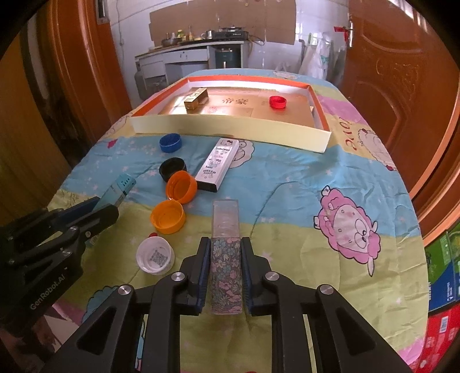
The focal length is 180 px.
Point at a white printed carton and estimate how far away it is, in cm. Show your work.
Location: (217, 163)
Edges: (206, 158), (228, 169)
Apparent span = √((228 - 206)² + (169 - 158)²) = 25 px
Real span ≈ 2.7 cm
Depth = focal length × real span / apparent span = 180 × 2.7 / 25 = 19.4 cm
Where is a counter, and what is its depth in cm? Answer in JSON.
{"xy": [302, 183], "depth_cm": 17.2}
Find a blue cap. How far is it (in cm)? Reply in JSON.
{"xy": [170, 142], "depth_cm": 22.3}
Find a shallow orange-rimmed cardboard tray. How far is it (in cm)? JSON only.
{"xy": [230, 129], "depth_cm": 21.8}
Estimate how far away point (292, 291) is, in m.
0.066
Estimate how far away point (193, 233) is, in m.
0.145
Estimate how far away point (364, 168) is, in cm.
18.5
